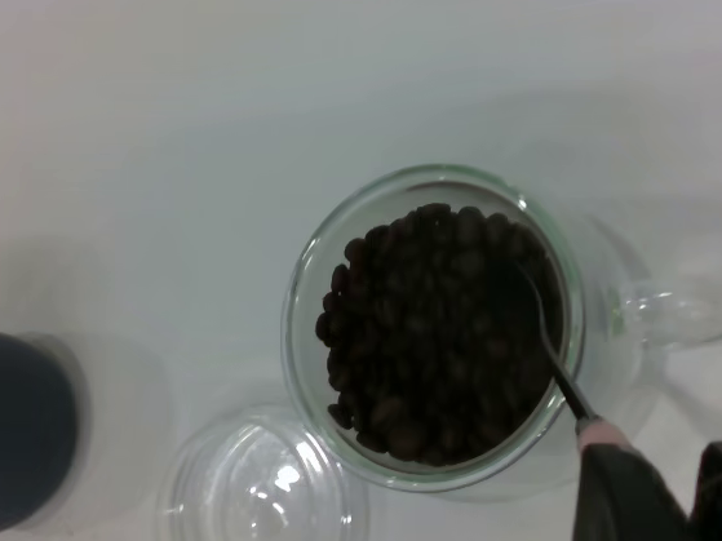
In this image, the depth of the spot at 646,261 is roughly 26.2 centimeters.
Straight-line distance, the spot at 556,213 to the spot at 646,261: 3.6 centimeters.
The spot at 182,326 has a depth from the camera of 35.0 centimeters.
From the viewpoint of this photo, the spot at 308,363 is 23.1 centimeters away.
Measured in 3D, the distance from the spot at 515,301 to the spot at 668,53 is 12.0 centimeters.
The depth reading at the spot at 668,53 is 27.4 centimeters.
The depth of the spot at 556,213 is 28.1 centimeters.
